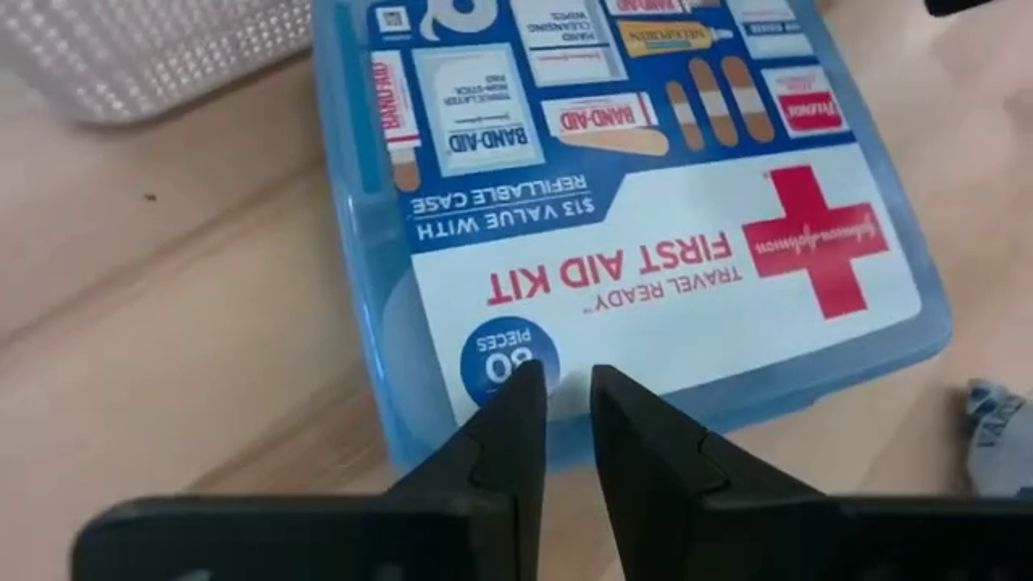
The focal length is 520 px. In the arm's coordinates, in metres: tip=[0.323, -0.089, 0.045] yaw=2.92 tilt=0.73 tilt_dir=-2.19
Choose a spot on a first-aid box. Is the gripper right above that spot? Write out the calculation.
First-aid box: pixel (622, 202)
Spot straight below the gripper: (568, 386)
Error right in the picture ~ 0.014 m
Error up in the picture ~ 0.044 m
Picture right, in the arm's axes = (cos(yaw), sin(yaw)) = (cos(2.92), sin(2.92)) = (-0.976, 0.220)
Picture up, in the arm's axes = (-sin(yaw), cos(yaw)) = (-0.220, -0.976)
Move = error right * picture right + error up * picture up = 0.014 * (-0.976, 0.220) + 0.044 * (-0.220, -0.976) = (-0.023, -0.040) m
Goal = tip + move = (0.323, -0.089) + (-0.023, -0.040) = (0.300, -0.129) m
Length of the move = sqrt((-0.023)**2 + (-0.040)**2) = 0.046 m
Lined up (within 0.02 m)? 0.046 >= 0.02, so no
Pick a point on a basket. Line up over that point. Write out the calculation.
Basket: pixel (117, 57)
Spot straight below the gripper: (568, 386)
Error right in the picture ~ -0.100 m
Error up in the picture ~ 0.073 m
Picture right, in the arm's axes = (cos(yaw), sin(yaw)) = (cos(2.92), sin(2.92)) = (-0.976, 0.220)
Picture up, in the arm's axes = (-sin(yaw), cos(yaw)) = (-0.220, -0.976)
Move = error right * picture right + error up * picture up = -0.100 * (-0.976, 0.220) + 0.073 * (-0.220, -0.976) = (0.082, -0.093) m
Goal = tip + move = (0.323, -0.089) + (0.082, -0.093) = (0.405, -0.182) m
Length of the move = sqrt(0.082**2 + (-0.093)**2) = 0.124 m
Already lined up (within 0.02 m)? 0.124 >= 0.02, so no
